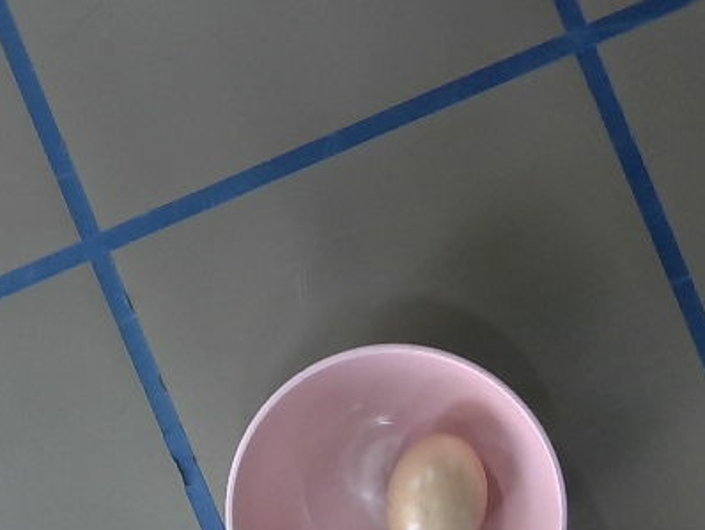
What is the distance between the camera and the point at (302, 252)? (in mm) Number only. 375
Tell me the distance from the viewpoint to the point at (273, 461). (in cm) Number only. 33.9
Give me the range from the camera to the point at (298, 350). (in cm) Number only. 37.4
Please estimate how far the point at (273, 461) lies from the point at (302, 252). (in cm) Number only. 9.6
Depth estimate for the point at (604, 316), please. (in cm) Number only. 36.9
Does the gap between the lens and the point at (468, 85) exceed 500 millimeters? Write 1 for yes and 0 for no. 0
